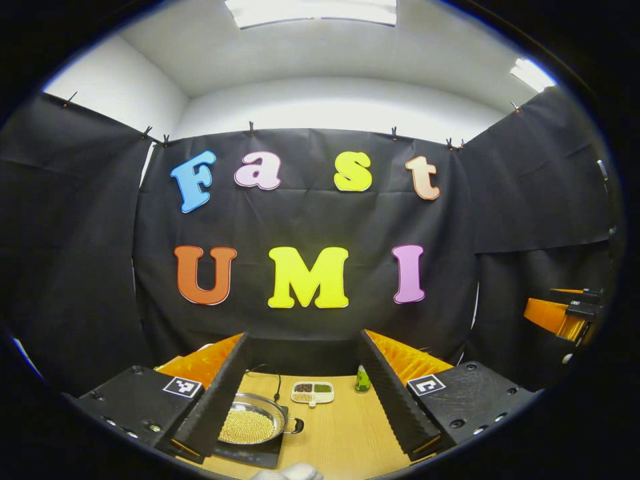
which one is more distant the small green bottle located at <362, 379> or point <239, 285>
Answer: point <239, 285>
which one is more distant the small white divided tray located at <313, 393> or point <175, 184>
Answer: point <175, 184>
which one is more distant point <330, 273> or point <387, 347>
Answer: point <330, 273>
